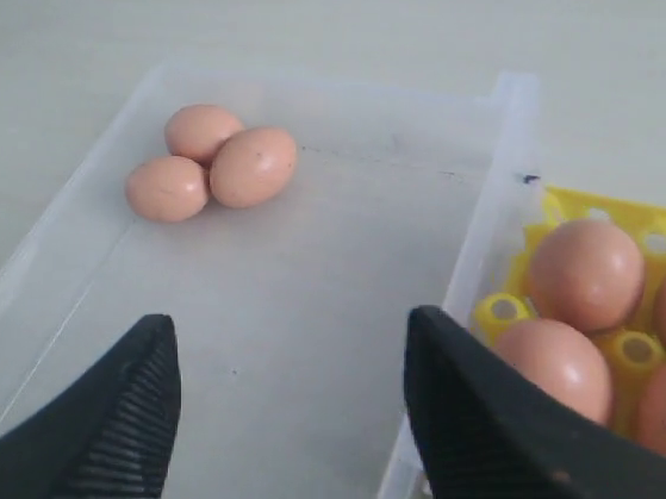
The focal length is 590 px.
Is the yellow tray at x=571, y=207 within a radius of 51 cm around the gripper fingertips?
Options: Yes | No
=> Yes
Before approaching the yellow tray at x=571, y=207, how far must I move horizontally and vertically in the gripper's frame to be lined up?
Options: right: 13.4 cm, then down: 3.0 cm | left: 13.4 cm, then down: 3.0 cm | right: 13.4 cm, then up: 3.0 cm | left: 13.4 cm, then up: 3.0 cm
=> right: 13.4 cm, then down: 3.0 cm
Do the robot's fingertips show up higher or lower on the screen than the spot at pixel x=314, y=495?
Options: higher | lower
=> higher
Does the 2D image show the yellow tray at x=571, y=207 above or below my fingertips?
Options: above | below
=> above
